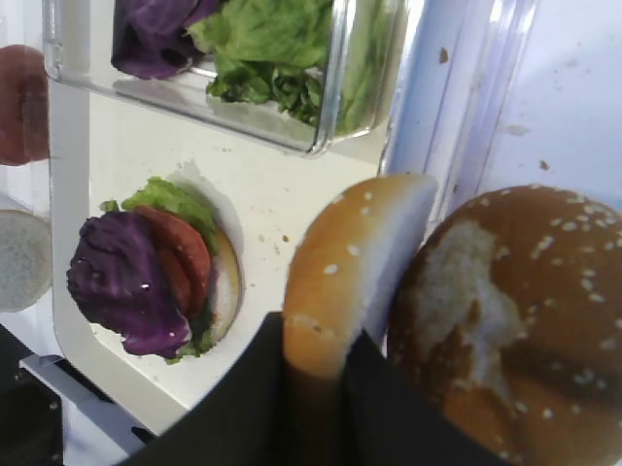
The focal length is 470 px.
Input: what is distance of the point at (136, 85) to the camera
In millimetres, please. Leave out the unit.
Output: 292
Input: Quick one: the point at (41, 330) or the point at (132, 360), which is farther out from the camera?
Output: point at (41, 330)
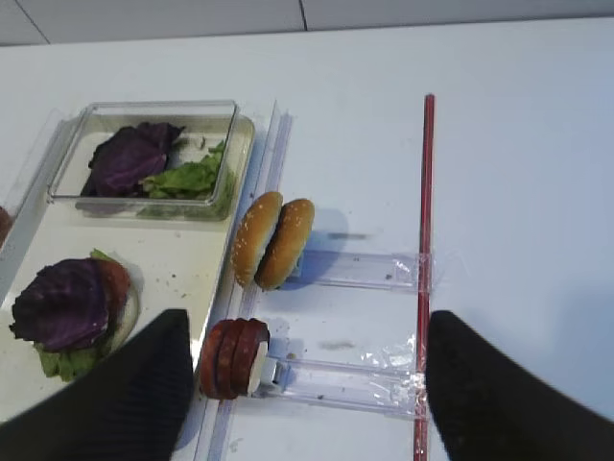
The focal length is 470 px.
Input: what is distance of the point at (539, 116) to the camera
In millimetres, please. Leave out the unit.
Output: 509
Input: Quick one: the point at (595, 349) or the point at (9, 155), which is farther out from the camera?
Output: point at (9, 155)
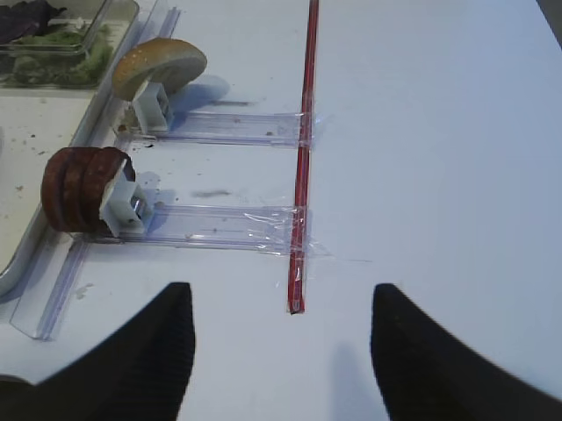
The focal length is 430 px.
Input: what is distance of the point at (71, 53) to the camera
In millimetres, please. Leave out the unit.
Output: 411
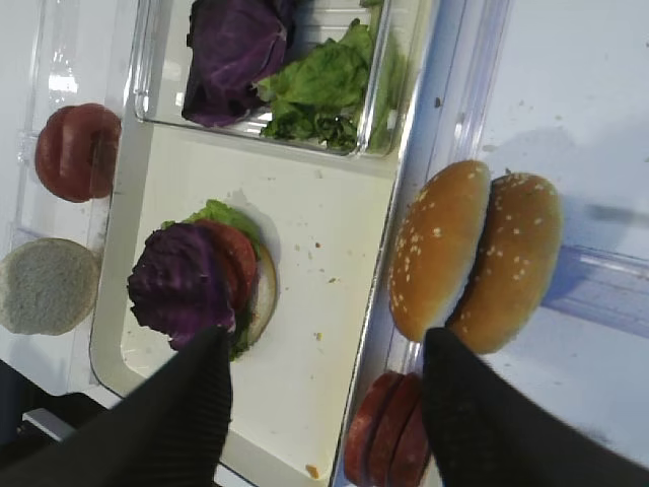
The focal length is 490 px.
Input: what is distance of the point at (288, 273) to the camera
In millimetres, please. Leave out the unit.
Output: 352
